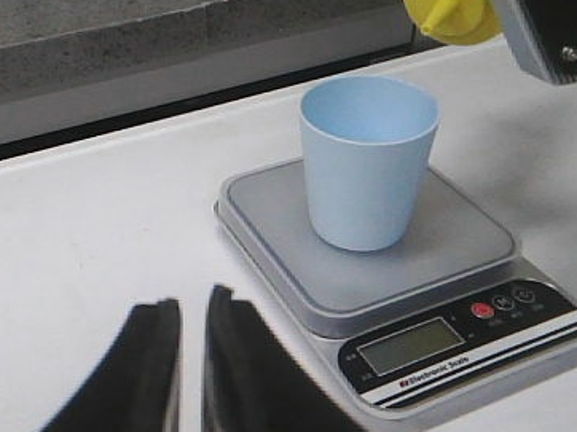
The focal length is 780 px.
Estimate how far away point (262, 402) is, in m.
0.092
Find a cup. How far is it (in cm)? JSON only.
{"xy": [370, 126], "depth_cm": 45.9}
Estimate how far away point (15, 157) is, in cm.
64.5
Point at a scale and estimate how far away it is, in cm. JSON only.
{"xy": [423, 319], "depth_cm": 42.9}
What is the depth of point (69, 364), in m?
0.444
